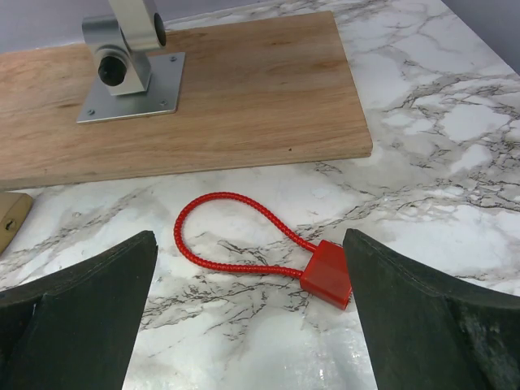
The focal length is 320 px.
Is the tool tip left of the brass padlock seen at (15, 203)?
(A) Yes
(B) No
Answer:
(B) No
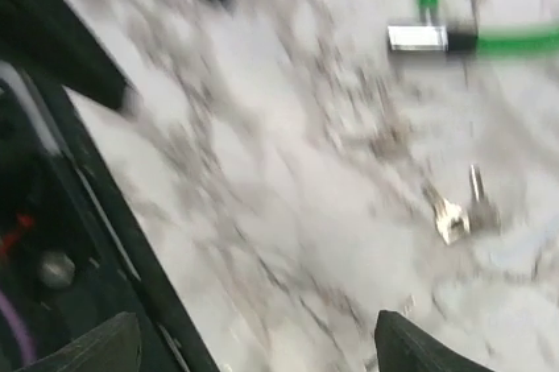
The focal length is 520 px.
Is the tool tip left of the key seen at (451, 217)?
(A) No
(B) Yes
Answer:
(B) Yes
